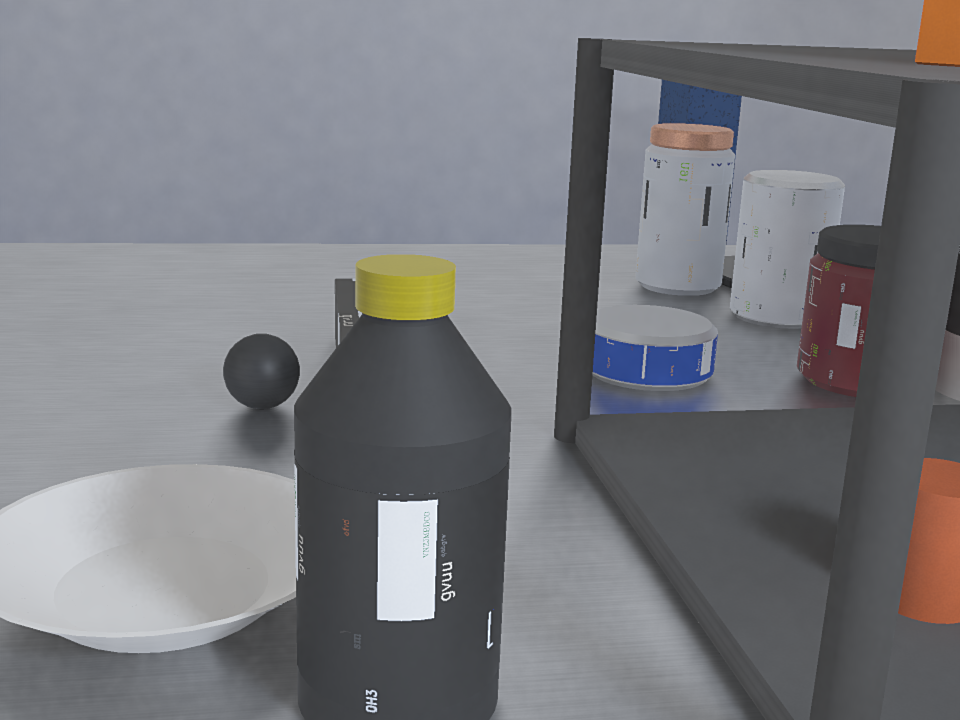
The depth gap between the can seen at (780, 242) and the farther spot at pixel (676, 94) is 72.1 in.
The estimated depth of the ball seen at (261, 371) from the camera is 24.2 in.
From where the picture was taken, the plate seen at (149, 556) is about 18.0 in away.
Measured point to point, the can seen at (780, 242) and the ball seen at (261, 371) are 16.2 in apart.
